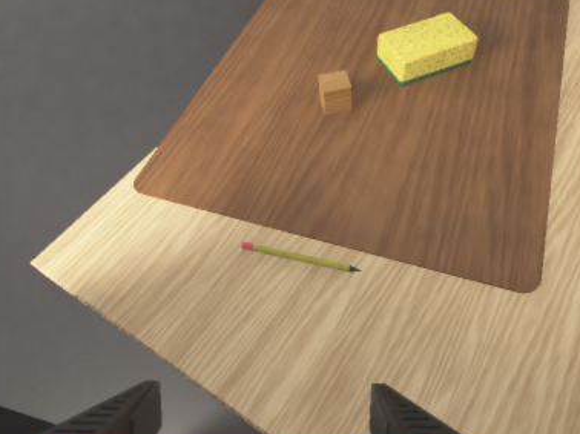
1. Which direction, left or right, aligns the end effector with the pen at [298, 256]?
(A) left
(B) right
(B)
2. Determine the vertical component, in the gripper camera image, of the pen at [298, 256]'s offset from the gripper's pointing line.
0.004 meters up
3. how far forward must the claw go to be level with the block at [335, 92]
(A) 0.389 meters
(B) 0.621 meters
(A)
